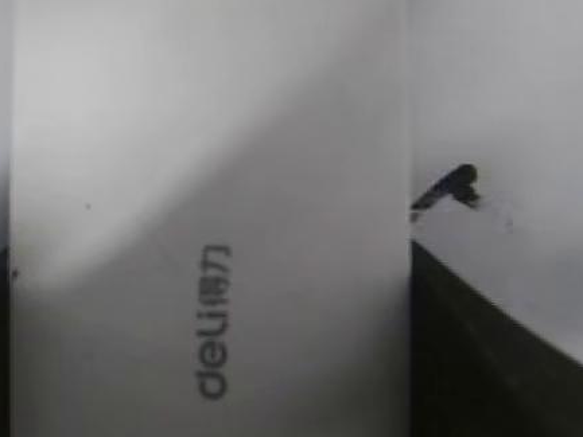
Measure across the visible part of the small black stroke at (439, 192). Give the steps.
True size ≈ 1.3 cm
Edges: (418, 196), (477, 185)
Size in pixels = sqrt((477 - 418)^2 + (196 - 185)^2) = 60 px
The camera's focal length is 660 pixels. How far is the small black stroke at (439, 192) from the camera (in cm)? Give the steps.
Distance = focal length * true size / size in pixels = 660 * 1.3 / 60 = 14.3 cm
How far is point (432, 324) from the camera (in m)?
0.094
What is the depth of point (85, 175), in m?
0.100
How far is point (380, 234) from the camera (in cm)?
10.1
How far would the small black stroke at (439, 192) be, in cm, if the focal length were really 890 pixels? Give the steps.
Distance = focal length * true size / size in pixels = 890 * 1.3 / 60 = 19.3 cm
